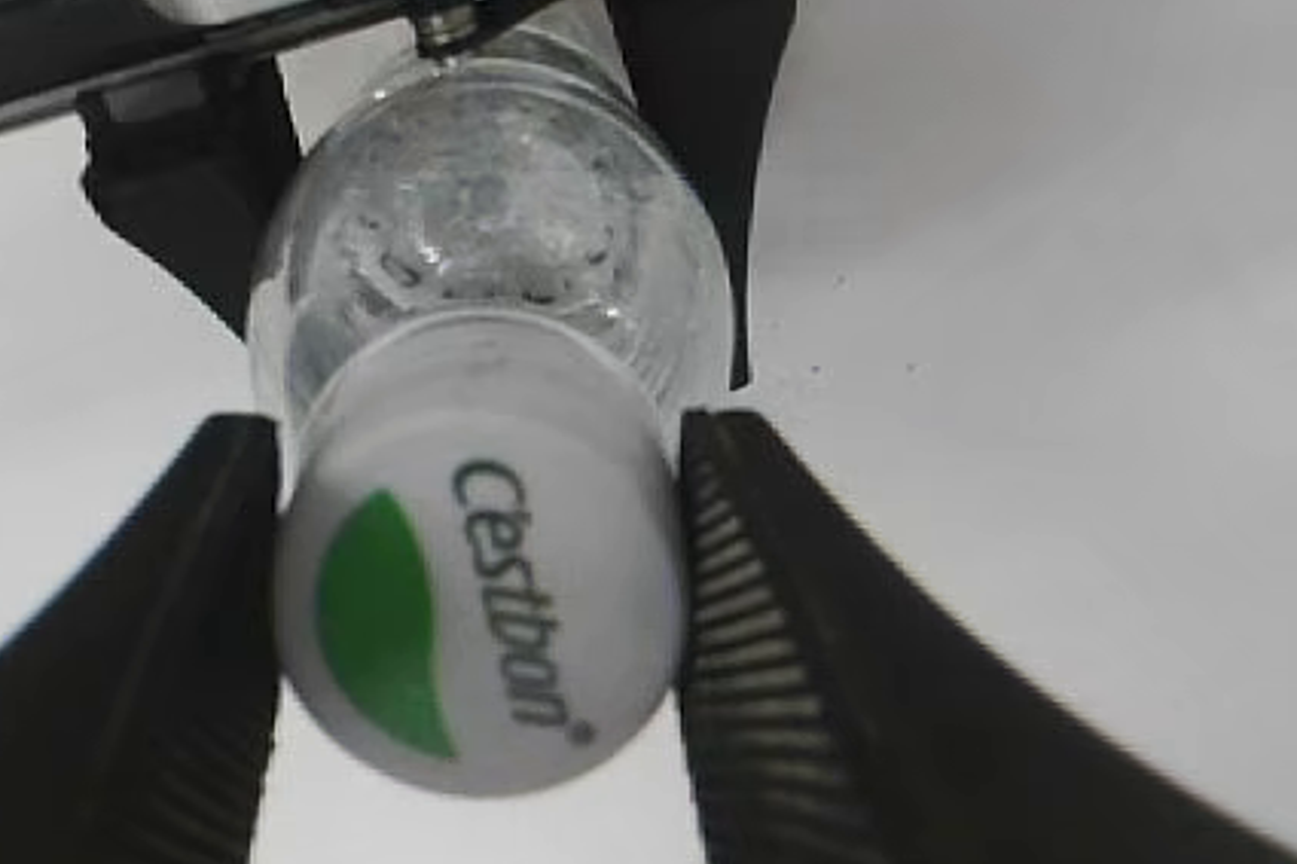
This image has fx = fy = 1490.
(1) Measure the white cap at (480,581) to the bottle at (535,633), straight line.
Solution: 0.5 centimetres
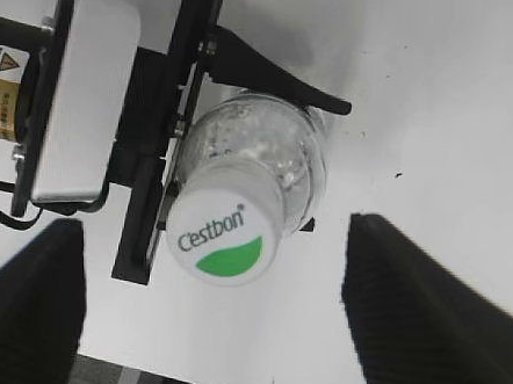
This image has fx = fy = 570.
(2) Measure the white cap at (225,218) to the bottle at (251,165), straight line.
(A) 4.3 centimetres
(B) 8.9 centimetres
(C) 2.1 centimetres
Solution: (C) 2.1 centimetres
